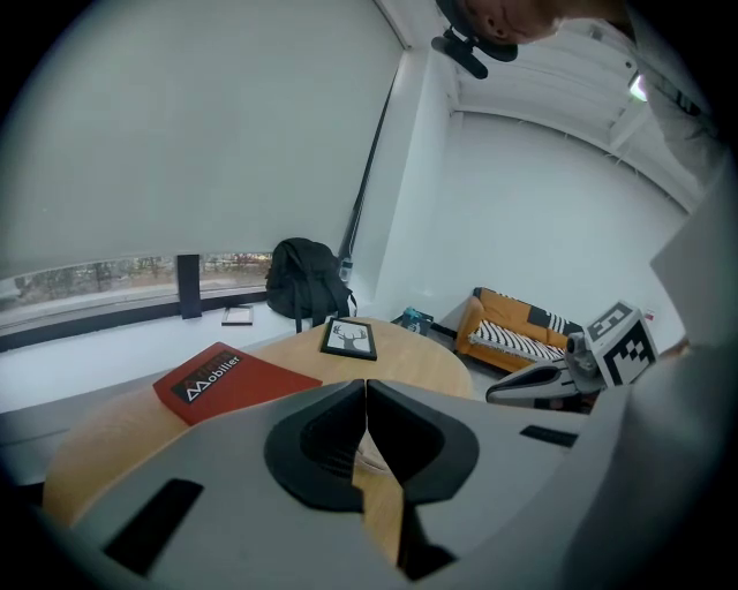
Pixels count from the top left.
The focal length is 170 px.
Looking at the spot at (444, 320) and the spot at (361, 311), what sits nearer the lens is the spot at (361, 311).
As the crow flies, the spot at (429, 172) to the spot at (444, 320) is 152.3cm.
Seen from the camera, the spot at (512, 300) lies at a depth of 138.9cm.
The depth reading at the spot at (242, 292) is 67.0cm.
